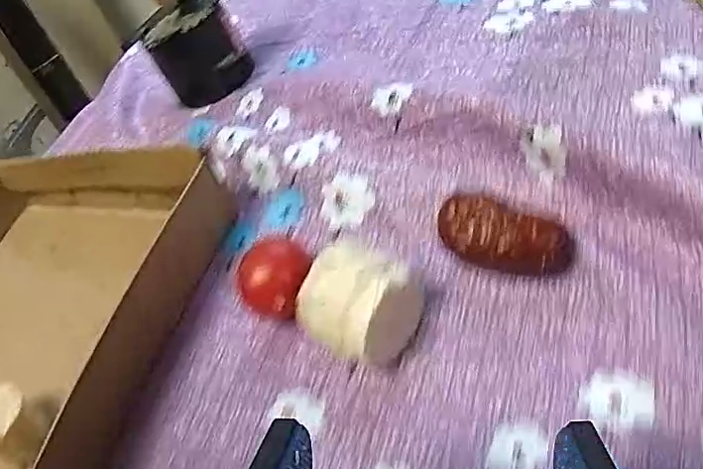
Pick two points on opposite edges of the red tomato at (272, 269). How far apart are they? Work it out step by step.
Actual size ≈ 2.9 cm
Edges: (258, 313), (284, 236)
Apparent size = √((284 - 258)² + (313 - 236)²) = 81 px
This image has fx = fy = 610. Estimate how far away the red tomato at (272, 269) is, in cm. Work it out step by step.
Distance = focal length × actual size / apparent size = 610 × 2.9 / 81 = 21.8 cm
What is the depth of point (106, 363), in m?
0.20
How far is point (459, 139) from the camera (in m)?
0.24
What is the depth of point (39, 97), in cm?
164.2
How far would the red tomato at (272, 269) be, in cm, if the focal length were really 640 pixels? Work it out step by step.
Distance = focal length × actual size / apparent size = 640 × 2.9 / 81 = 22.9 cm
